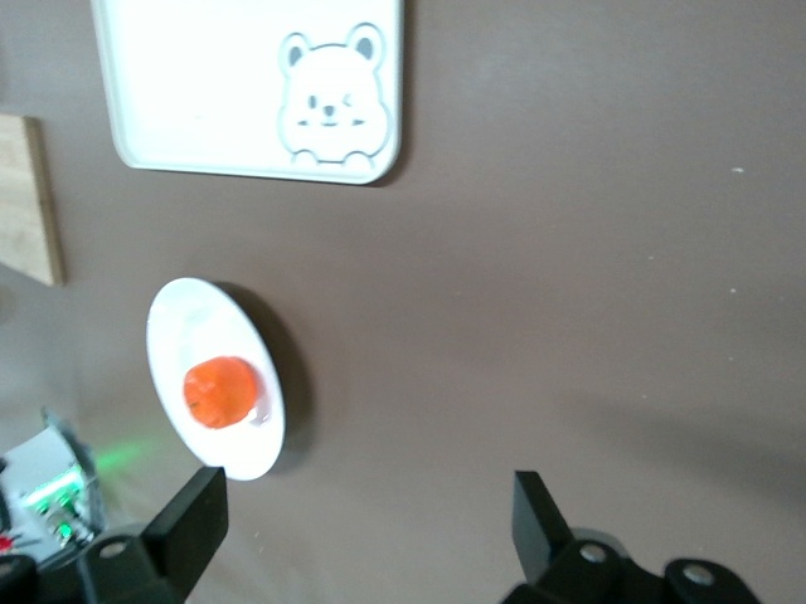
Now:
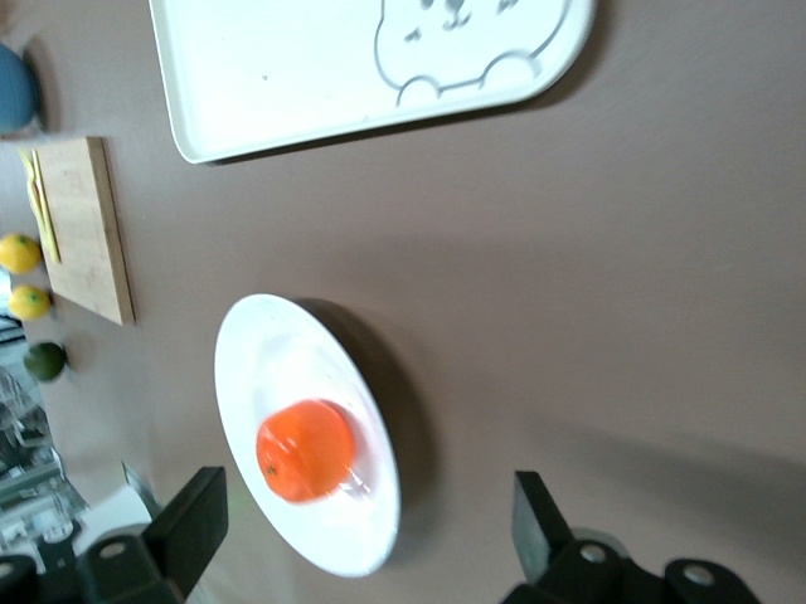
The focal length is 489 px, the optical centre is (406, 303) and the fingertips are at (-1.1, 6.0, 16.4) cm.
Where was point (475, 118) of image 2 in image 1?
[338, 186]
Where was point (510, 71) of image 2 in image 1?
[358, 162]
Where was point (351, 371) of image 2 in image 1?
[256, 338]
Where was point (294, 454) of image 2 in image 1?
[212, 395]
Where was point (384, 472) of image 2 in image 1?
[275, 407]
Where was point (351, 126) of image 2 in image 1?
[259, 172]
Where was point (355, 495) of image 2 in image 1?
[255, 423]
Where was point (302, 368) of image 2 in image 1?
[220, 332]
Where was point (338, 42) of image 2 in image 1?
[252, 110]
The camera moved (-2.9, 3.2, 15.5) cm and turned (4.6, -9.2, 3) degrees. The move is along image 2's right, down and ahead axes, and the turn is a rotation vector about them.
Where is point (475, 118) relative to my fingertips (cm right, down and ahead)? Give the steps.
In image 1: (338, 186)
Lens distortion: small
Without the rotation = (338, 186) rotated by (-4.6, 9.2, -3) degrees = (413, 229)
Disparity in y = 229 - 118 = 111 px
Pixels from centre = 229 - 303 = -74 px
Depth = (focal length * move down - pixels from centre * move ahead) / disparity = (489 * 3.2 - (-74) * 15.5) / 111 = (1564.8 - (-1147)) / 111 = 2711.8 / 111 = 24.4 cm
Right of the camera = (x - centre x) * depth / focal length = (475 - 406) * 24.4 / 489 = 3.4 cm
Down from the camera = (y - centre y) * depth / focal length = (118 - 303) * 24.4 / 489 = -9.2 cm
From the fingertips = (right, down, depth) - fingertips = (3.4, -9.2, 24.4) - (-1.1, 6.0, 16.4) = (4.5, -15.2, 8.0) cm
If I closed now, would that point be between the fingertips? no
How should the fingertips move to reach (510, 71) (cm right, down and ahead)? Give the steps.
In image 1: (358, 162)
Lens distortion: small
Without the rotation = (358, 162) rotated by (-4.6, 9.2, -3) degrees = (431, 205)
Disparity in y = 205 - 71 = 134 px
Pixels from centre = 205 - 303 = -98 px
Depth = (focal length * move down - pixels from centre * move ahead) / disparity = (489 * 3.2 - (-98) * 15.5) / 134 = (1564.8 - (-1519)) / 134 = 3083.8 / 134 = 23.0 cm
Right of the camera: about 5.0 cm
Down from the camera: about -11.1 cm
From the fingertips = (right, down, depth) - fingertips = (5.0, -11.1, 23.0) - (-1.1, 6.0, 16.4) = (6.1, -17.1, 6.6) cm
If I closed now, would that point be between the fingertips? no
